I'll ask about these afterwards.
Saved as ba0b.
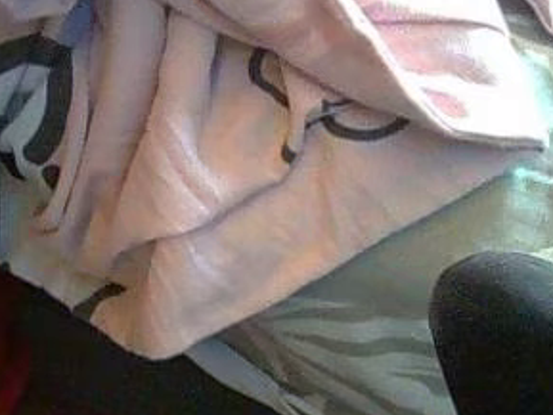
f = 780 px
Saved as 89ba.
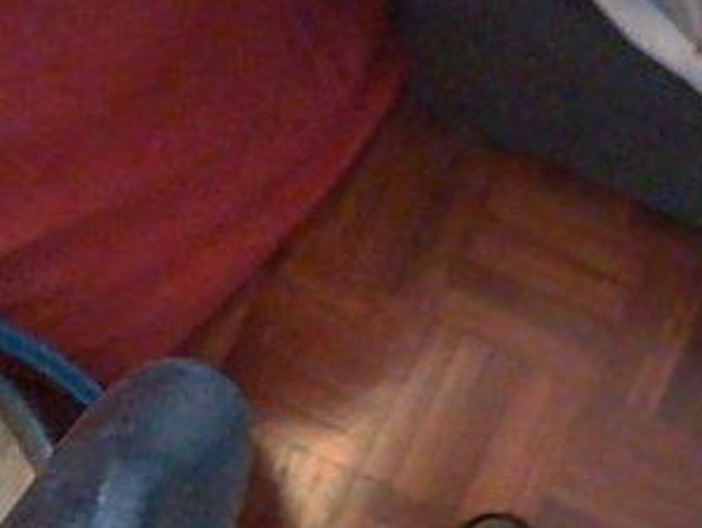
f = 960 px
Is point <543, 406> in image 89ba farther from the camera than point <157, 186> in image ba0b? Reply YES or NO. YES.
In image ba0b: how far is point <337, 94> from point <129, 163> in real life Around 7.6 cm.
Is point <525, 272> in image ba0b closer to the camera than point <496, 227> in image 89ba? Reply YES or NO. YES.
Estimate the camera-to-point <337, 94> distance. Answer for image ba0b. Around 27.3 cm.
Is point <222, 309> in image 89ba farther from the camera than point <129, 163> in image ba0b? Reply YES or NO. YES.
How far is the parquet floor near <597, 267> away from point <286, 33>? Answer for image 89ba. Around 28.5 cm.
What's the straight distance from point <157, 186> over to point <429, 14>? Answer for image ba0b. Around 11.1 cm.
